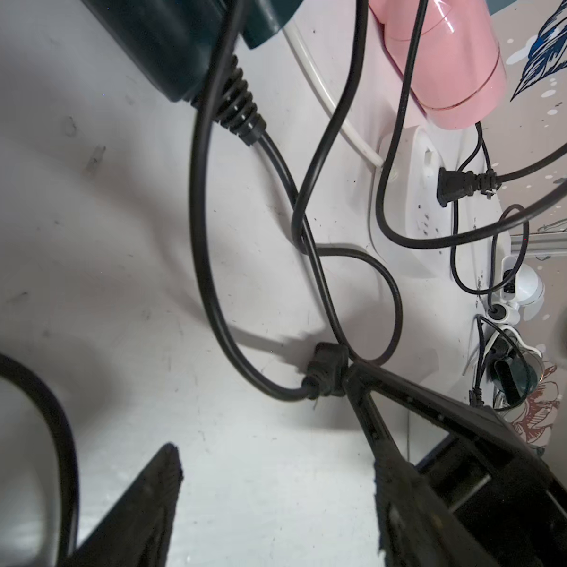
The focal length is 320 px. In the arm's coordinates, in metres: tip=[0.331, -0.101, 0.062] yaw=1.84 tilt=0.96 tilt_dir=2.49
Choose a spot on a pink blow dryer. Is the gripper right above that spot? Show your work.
Pink blow dryer: pixel (458, 77)
Spot straight below the gripper: (188, 418)
Gap right in the picture ≈ 0.206 m
Gap up in the picture ≈ 0.205 m
Picture right, in the arm's axes = (cos(yaw), sin(yaw)) = (cos(1.84), sin(1.84)) = (-0.266, 0.964)
Picture up, in the arm's axes = (-sin(yaw), cos(yaw)) = (-0.964, -0.266)
Move = gap right × picture right + gap up × picture up = 0.206 × (-0.266, 0.964) + 0.205 × (-0.964, -0.266) = (-0.252, 0.144) m
New position = tip + move = (0.331, -0.101) + (-0.252, 0.144) = (0.079, 0.043) m
Length of the move = √((-0.252)² + 0.144²) = 0.290 m
Lined up (within 0.02 m)? 0.290 ≥ 0.02, so no
